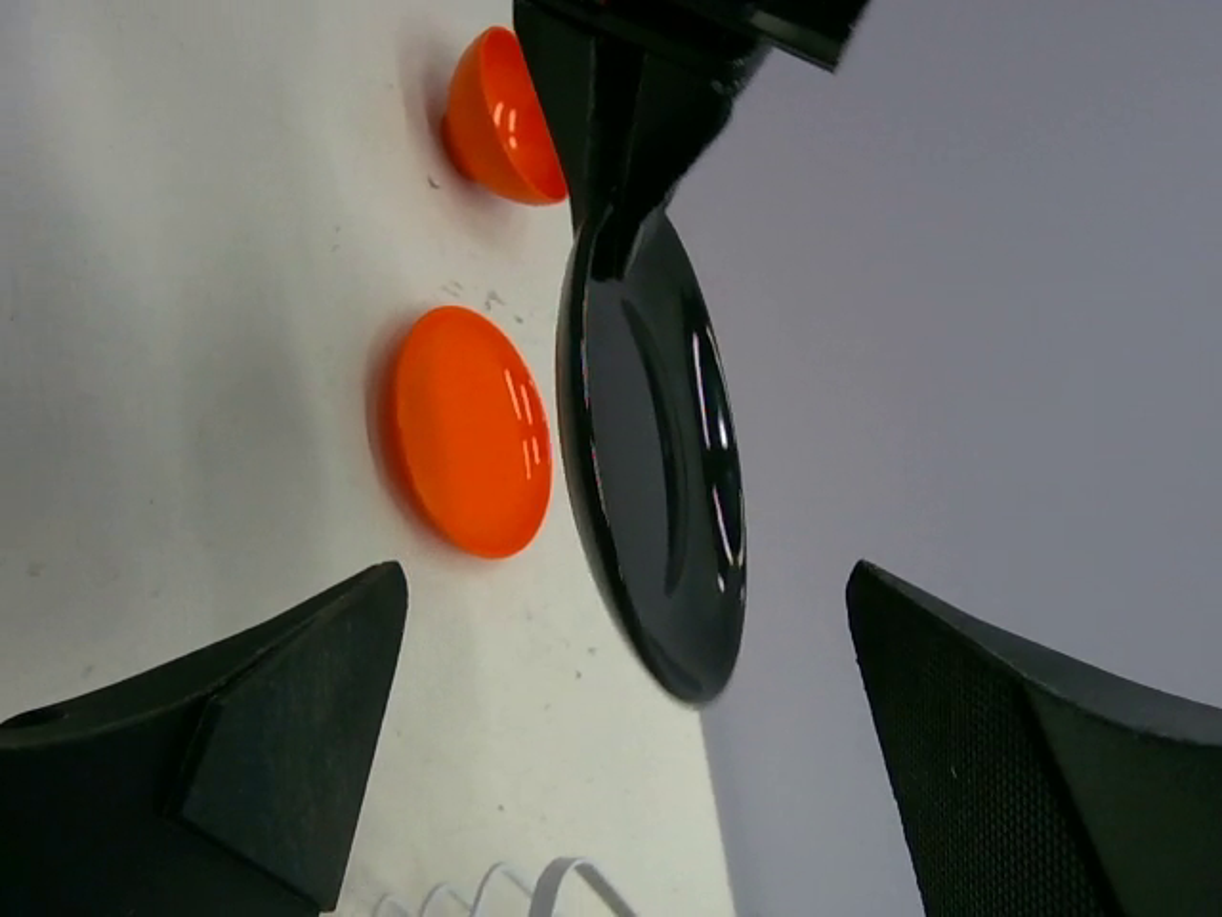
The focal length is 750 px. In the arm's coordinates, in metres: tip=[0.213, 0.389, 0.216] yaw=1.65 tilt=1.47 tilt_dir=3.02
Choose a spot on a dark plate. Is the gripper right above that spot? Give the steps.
Dark plate: at (646, 430)
Going straight down, the gripper lands at: (41, 662)
Offset right in the image ≈ 0.054 m
Offset up in the image ≈ 0.063 m
Image right, in the arm's axes = (cos(yaw), sin(yaw)) = (cos(1.65), sin(1.65)) = (-0.079, 0.997)
Image up, in the arm's axes = (-sin(yaw), cos(yaw)) = (-0.997, -0.079)
Move = offset right × image right + offset up × image up = 0.054 × (-0.079, 0.997) + 0.063 × (-0.997, -0.079) = (-0.067, 0.049) m
Target = tip + move = (0.213, 0.389) + (-0.067, 0.049) = (0.146, 0.438) m
Distance to move = √((-0.067)² + 0.049²) = 0.083 m
Lined up (within 0.02 m)? 0.083 ≥ 0.02, so no
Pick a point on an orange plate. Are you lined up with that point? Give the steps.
Orange plate: at (468, 447)
Going straight down, the gripper lands at: (41, 662)
Offset right in the image ≈ 0.178 m
Offset up in the image ≈ 0.162 m
Image right, in the arm's axes = (cos(yaw), sin(yaw)) = (cos(1.65), sin(1.65)) = (-0.079, 0.997)
Image up, in the arm's axes = (-sin(yaw), cos(yaw)) = (-0.997, -0.079)
Move = offset right × image right + offset up × image up = 0.178 × (-0.079, 0.997) + 0.162 × (-0.997, -0.079) = (-0.176, 0.165) m
Target = tip + move = (0.213, 0.389) + (-0.176, 0.165) = (0.037, 0.554) m
Distance to move = √((-0.176)² + 0.165²) = 0.241 m
Lined up (within 0.02 m)? 0.241 ≥ 0.02, so no
